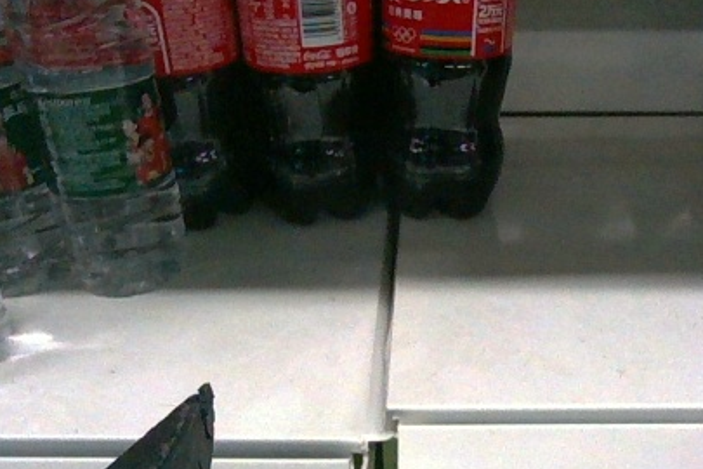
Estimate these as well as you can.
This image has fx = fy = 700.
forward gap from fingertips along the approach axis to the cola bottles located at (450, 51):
0.314 m
